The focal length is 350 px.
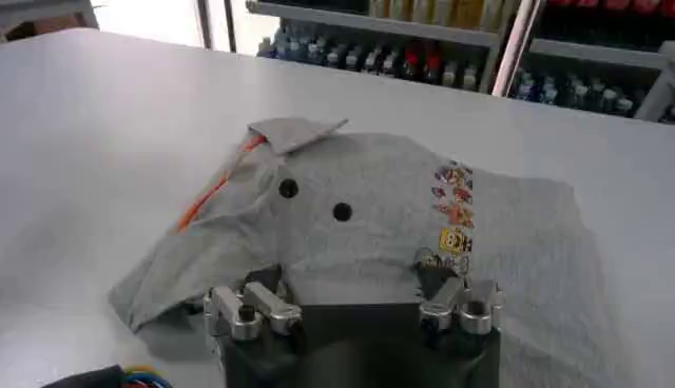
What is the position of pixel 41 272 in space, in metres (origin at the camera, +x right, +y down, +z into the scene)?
(-0.195, 0.047, 0.224)

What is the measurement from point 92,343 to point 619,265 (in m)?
0.35

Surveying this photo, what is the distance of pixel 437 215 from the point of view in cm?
27.0

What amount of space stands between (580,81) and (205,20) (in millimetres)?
1945

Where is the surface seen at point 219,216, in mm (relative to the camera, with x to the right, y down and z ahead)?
(-80, 11, 229)

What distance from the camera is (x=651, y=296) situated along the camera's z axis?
9.36 inches

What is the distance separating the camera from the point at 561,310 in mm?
220

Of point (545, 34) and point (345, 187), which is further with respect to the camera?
point (545, 34)

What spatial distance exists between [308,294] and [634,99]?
1400 mm

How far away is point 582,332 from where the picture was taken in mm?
211

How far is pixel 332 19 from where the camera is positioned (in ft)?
3.97

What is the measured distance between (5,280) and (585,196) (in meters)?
0.46

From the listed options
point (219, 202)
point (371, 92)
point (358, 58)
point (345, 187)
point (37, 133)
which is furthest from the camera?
point (358, 58)

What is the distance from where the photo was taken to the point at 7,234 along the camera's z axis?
9.71 inches

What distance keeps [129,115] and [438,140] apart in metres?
0.35

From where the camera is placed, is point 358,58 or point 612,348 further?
point 358,58

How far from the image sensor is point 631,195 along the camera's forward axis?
0.33m

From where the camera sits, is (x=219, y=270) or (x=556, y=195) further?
(x=556, y=195)

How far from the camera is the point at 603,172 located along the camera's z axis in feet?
1.18

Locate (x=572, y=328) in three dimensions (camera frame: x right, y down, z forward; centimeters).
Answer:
(14.1, 7.8, 21.1)

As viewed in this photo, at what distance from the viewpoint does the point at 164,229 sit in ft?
0.86

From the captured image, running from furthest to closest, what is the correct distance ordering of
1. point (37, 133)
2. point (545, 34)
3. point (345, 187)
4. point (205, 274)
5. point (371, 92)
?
point (545, 34) → point (371, 92) → point (37, 133) → point (345, 187) → point (205, 274)

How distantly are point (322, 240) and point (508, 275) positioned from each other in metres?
0.13
